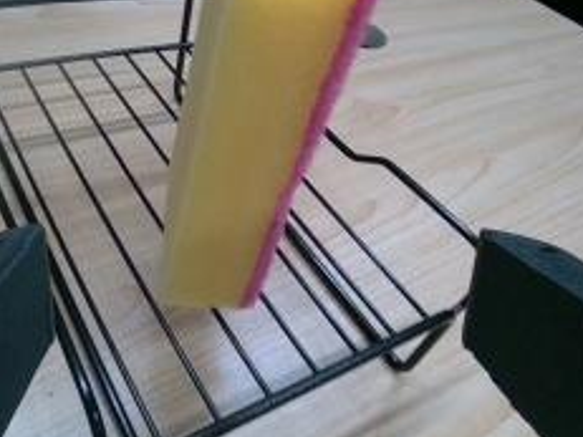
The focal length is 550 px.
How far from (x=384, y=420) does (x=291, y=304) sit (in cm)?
5.7

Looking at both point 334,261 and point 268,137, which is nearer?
point 268,137

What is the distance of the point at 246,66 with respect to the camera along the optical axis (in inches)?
4.59

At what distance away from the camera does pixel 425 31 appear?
463 mm

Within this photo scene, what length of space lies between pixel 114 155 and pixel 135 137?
1.8 centimetres

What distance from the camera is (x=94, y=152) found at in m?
0.260

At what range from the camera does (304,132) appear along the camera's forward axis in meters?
0.129

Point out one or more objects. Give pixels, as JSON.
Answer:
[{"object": "wire rack", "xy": [87, 178]}]

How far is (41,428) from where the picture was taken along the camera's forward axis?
165 millimetres

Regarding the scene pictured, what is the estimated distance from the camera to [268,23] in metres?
0.111

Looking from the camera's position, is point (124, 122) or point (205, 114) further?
point (124, 122)

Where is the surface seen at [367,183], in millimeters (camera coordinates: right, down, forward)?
(39, -19, 302)

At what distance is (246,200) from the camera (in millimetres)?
143

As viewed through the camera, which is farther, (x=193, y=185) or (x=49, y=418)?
(x=49, y=418)

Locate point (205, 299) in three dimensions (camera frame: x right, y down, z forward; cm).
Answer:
(-2.7, 2.6, 17.0)

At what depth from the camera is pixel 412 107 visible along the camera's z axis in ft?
1.218

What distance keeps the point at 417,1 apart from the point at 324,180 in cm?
28.9

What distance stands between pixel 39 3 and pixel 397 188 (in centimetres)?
25.4
